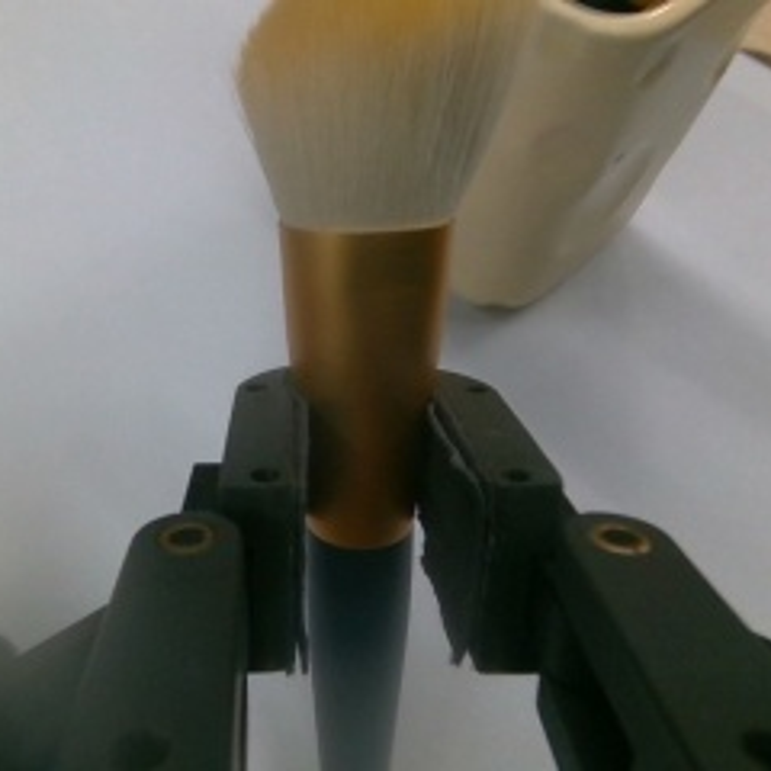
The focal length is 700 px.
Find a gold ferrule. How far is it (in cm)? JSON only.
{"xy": [364, 377], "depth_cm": 8.0}
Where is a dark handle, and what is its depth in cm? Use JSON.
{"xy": [358, 640], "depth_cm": 9.8}
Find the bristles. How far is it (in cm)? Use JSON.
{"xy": [383, 110], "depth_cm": 6.9}
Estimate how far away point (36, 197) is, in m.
0.259
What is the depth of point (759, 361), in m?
0.228
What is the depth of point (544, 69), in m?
0.151
